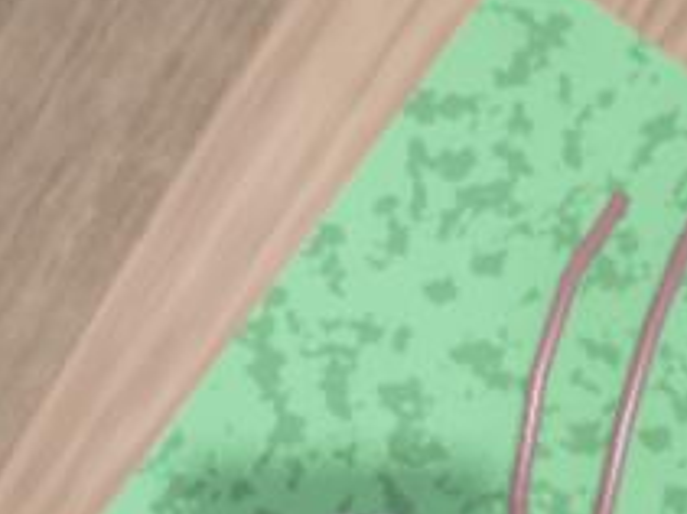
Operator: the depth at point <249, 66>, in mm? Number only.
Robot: 240
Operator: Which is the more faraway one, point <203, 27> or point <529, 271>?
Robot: point <203, 27>
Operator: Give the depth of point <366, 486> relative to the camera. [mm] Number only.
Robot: 220
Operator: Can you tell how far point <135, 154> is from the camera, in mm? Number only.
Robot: 1044
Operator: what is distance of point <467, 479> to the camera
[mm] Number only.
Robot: 222
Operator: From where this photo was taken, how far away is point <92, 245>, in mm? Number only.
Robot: 1020
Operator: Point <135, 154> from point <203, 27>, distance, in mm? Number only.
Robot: 180
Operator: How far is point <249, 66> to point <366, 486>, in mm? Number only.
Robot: 121
